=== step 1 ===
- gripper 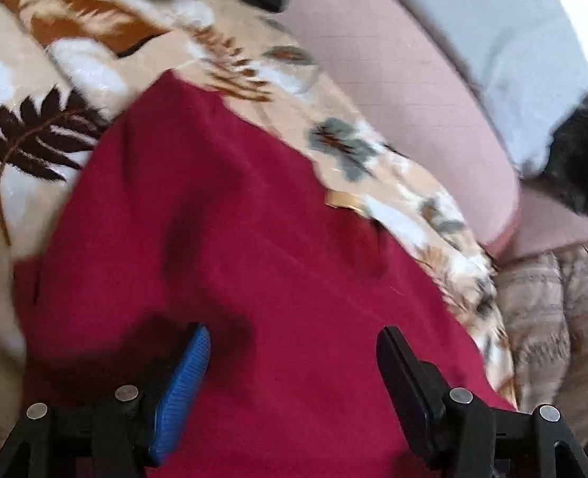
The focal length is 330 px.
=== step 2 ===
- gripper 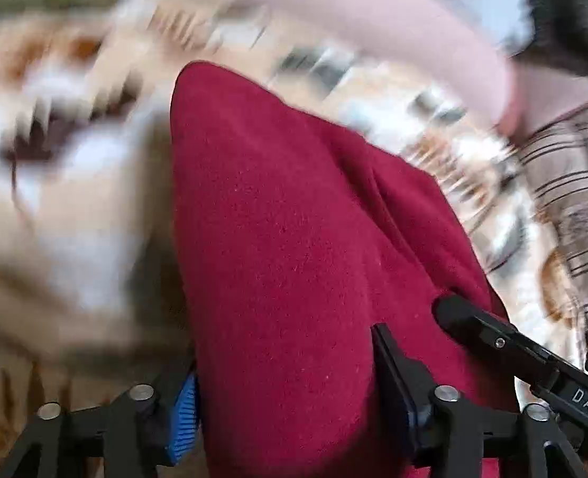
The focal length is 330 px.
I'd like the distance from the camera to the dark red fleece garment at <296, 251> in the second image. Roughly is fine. 11 centimetres
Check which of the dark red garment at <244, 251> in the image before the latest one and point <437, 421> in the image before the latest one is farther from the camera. the dark red garment at <244, 251> in the image before the latest one
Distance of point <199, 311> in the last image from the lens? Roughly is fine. 10 centimetres
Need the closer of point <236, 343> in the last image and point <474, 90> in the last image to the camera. point <236, 343> in the last image
